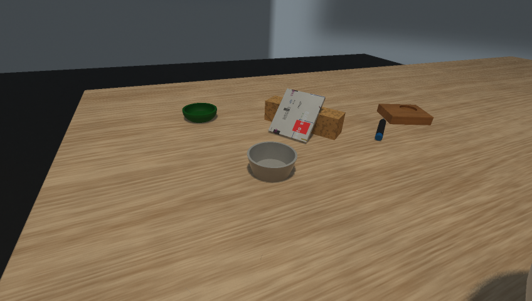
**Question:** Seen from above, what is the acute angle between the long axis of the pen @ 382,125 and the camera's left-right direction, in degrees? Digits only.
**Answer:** 64

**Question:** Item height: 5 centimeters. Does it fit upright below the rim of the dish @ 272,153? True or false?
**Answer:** false

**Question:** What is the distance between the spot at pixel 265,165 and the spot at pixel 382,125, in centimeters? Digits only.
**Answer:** 23

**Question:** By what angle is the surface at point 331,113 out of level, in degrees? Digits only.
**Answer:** 1

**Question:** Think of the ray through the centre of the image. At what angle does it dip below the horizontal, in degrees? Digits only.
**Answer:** 31

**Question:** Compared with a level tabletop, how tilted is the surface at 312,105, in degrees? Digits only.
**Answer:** 45

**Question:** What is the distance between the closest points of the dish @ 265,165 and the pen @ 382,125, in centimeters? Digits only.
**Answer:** 16

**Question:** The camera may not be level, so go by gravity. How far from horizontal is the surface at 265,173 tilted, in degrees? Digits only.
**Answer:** 74

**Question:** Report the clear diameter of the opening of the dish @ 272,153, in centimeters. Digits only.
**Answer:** 6

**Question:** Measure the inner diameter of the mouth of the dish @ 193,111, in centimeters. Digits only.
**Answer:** 5

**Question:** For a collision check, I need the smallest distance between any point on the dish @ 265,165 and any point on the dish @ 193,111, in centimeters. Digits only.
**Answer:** 14

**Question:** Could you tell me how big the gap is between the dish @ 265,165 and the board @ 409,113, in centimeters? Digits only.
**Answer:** 23

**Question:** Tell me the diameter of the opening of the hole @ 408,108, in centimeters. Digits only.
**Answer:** 3

